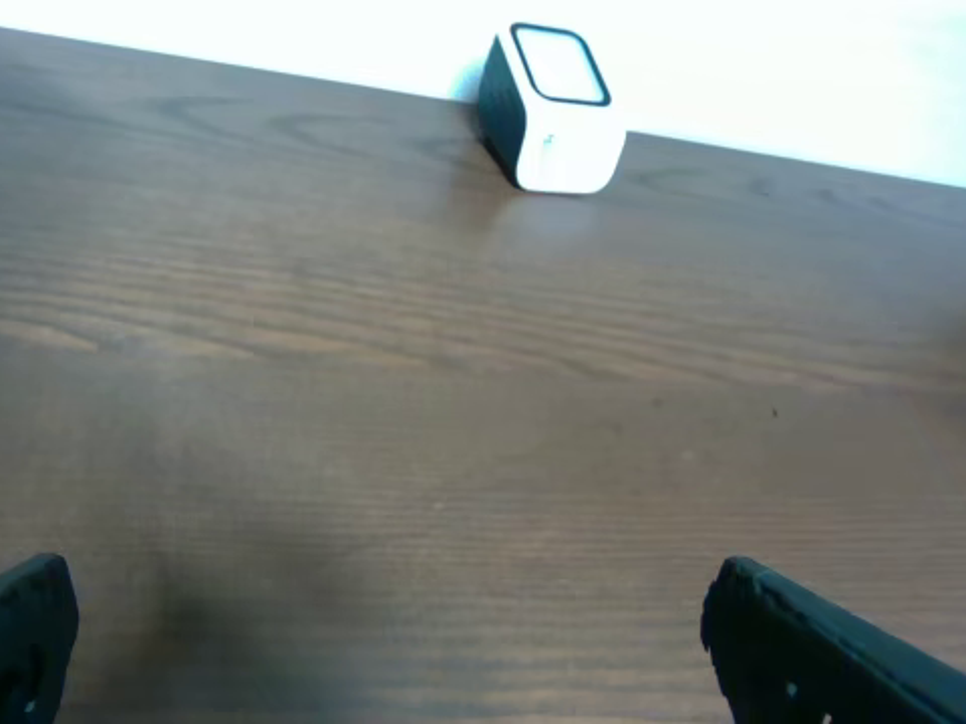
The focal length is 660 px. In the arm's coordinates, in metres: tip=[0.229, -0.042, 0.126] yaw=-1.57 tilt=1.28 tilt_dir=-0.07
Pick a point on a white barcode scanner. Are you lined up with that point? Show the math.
White barcode scanner: at (550, 119)
Going straight down, the gripper lands: below the image
Error right in the image: about 0.136 m
Error up in the image: about 0.412 m
Image right, in the arm's axes = (cos(yaw), sin(yaw)) = (cos(-1.57), sin(-1.57)) = (0.001, -1.000)
Image up, in the arm's axes = (-sin(yaw), cos(yaw)) = (1.000, 0.001)
Move = error right * image right + error up * image up = 0.136 * (0.001, -1.000) + 0.412 * (1.000, 0.001) = (0.412, -0.136) m
New position = tip + move = (0.229, -0.042) + (0.412, -0.136) = (0.641, -0.178) m
Length of the move = sqrt(0.412^2 + (-0.136)^2) = 0.434 m
Lined up (within 0.02 m)? 0.434 >= 0.02, so no
